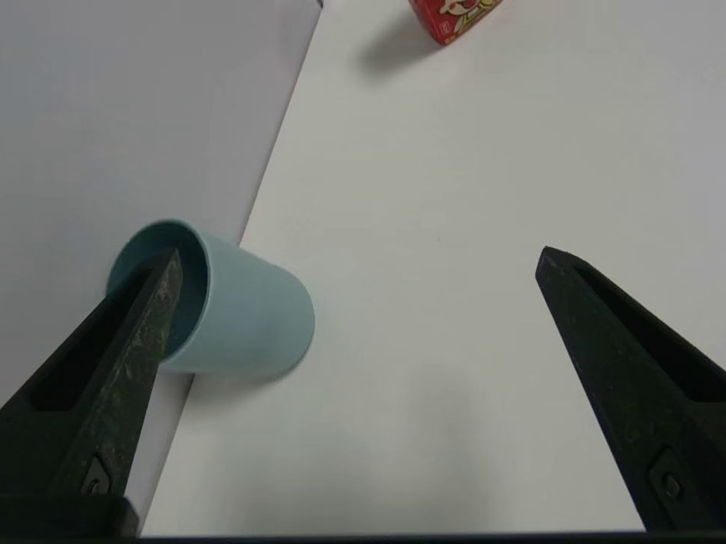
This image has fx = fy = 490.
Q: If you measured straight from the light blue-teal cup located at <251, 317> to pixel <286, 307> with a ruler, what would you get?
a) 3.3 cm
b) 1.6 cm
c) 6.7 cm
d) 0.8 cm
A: a
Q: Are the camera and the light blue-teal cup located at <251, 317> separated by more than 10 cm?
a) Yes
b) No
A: a
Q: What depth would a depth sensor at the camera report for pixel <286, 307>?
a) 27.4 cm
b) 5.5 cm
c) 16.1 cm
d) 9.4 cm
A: a
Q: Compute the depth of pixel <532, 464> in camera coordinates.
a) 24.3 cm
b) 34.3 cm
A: a
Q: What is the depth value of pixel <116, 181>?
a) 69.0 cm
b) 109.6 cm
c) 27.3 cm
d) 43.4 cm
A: c
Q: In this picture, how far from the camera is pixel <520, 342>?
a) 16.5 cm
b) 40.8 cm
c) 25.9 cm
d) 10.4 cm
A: c
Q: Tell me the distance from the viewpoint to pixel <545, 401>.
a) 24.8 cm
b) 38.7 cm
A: a
